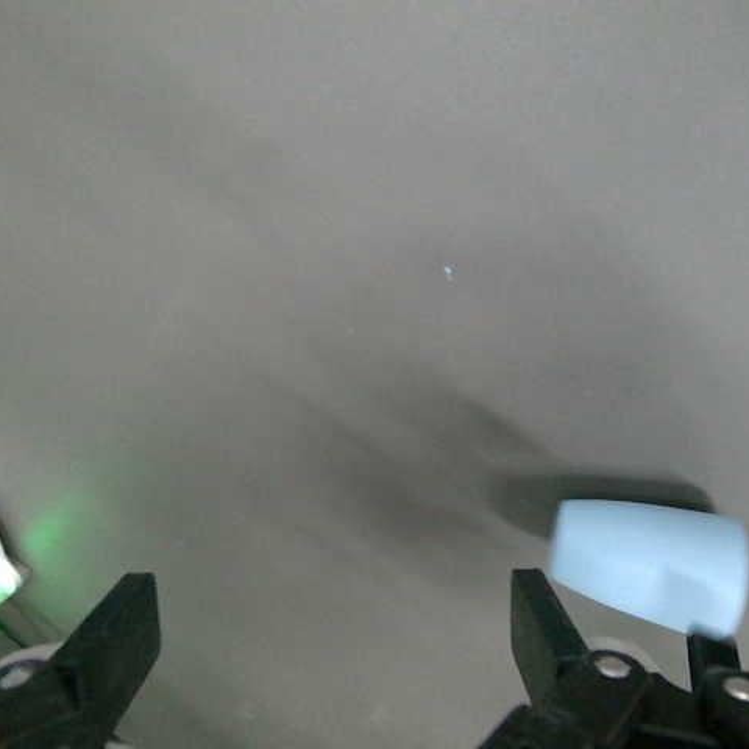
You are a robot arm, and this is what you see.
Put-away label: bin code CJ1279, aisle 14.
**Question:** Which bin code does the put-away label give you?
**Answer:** The bin code on the label is CJ1279.

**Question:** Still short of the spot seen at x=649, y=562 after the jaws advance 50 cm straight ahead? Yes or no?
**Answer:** No.

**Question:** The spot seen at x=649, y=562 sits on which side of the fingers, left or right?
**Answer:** Right.

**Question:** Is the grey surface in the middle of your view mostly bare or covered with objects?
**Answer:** The grey surface is mostly bare, with just a few tiny specks on it.

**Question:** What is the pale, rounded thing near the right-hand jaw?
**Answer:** A smooth, pale blue-white cylindrical object

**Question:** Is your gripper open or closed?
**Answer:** The gripper is open, with a wide gap between the dark jaws at the left and right.

